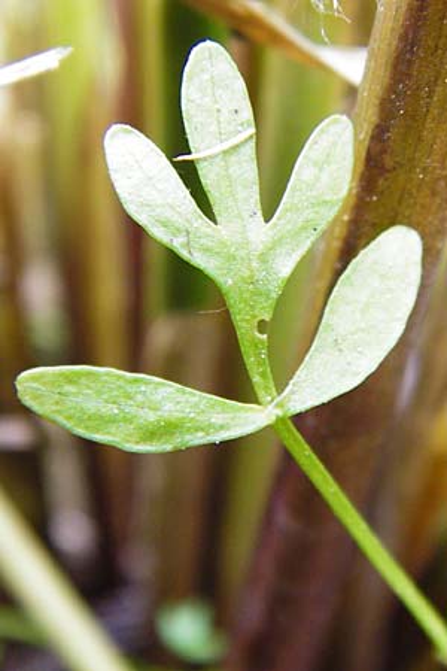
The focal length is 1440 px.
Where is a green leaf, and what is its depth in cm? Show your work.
Position in the image: (231, 194)
Endpoints: (186, 63), (270, 397)
Apparent size = √((270 − 186)² + (397 − 63)²) = 344 px
Real size ≈ 2.1 cm
Depth = focal length × real size ÷ apparent size = 1440 × 2.1 ÷ 344 = 8.8 cm
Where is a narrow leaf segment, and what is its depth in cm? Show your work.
Position in the image: (136, 407)
Endpoints: (17, 386), (270, 422)
Apparent size = √((270 − 17)² + (422 − 386)²) = 256 px
Real size ≈ 1.6 cm
Depth = focal length × real size ÷ apparent size = 1440 × 1.6 ÷ 256 = 9.0 cm
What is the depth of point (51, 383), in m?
0.087
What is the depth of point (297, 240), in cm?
9.1
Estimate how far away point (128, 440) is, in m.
0.089
